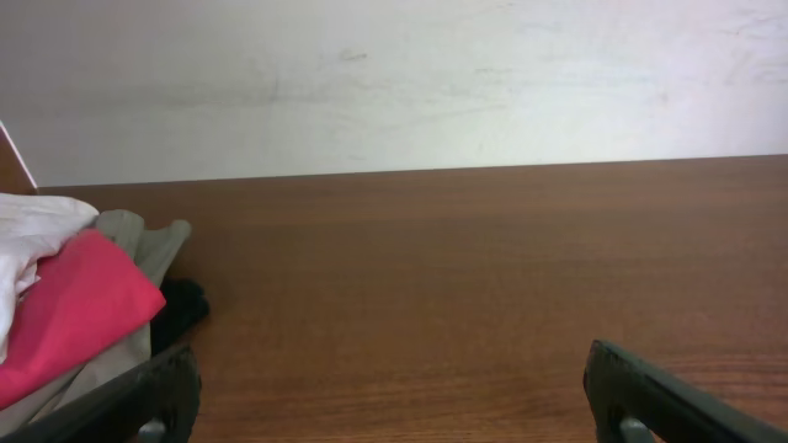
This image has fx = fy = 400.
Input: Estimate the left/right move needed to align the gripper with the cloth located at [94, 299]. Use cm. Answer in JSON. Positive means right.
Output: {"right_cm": -20.9}
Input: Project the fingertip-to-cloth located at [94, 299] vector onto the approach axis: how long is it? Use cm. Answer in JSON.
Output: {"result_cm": 15.1}
